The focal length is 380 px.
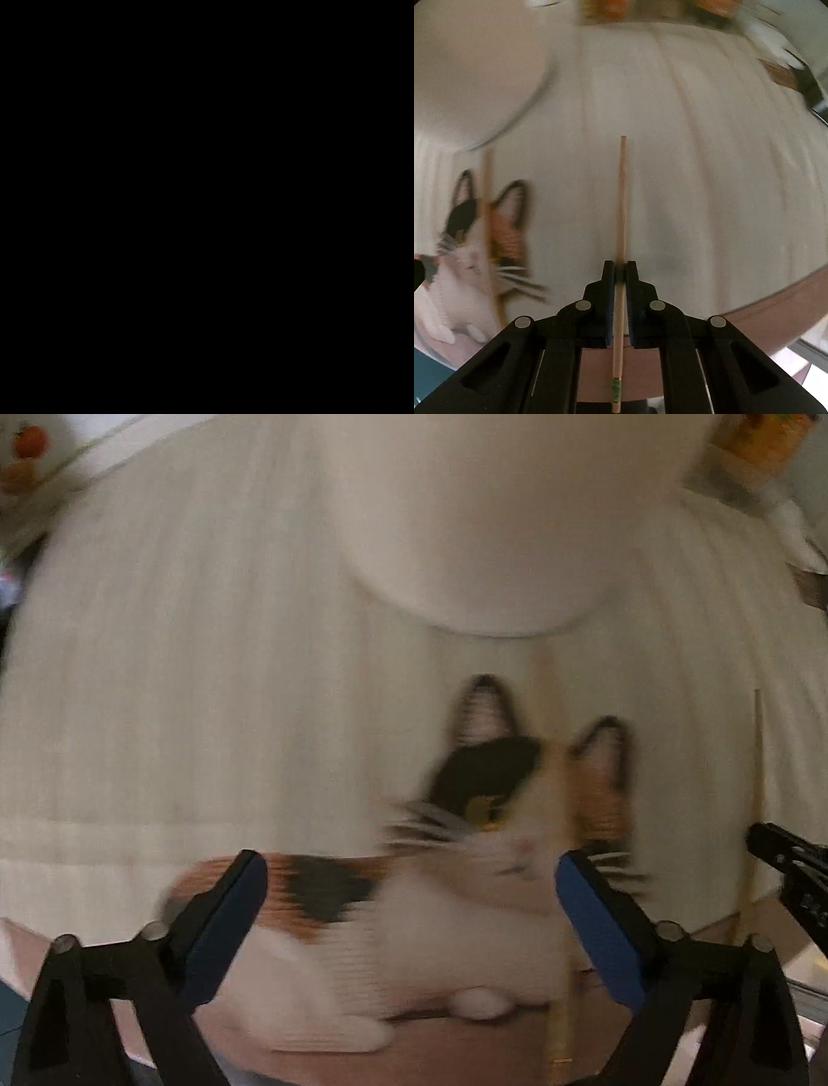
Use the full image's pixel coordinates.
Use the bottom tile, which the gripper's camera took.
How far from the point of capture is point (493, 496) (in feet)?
0.290

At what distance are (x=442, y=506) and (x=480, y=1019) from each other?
8.49 inches

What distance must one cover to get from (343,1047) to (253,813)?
13.2 centimetres

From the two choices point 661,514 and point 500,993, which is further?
point 661,514

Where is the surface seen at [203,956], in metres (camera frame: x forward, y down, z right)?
(0.062, 0.045, -0.045)

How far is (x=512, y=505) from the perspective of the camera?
9.0 cm

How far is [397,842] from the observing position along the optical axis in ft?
0.534

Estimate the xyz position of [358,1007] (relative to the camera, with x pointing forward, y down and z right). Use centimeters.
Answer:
(14.9, 12.6, -2.7)

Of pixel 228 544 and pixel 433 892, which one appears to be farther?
pixel 228 544

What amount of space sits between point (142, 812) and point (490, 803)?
0.186 meters

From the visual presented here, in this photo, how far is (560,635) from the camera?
17.8 cm

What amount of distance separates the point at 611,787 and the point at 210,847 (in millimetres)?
202

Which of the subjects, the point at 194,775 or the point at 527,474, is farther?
the point at 194,775

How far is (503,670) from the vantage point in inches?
6.90

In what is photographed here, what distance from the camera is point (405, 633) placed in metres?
0.180

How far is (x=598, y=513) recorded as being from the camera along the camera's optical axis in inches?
3.60

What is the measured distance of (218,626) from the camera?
0.182 meters
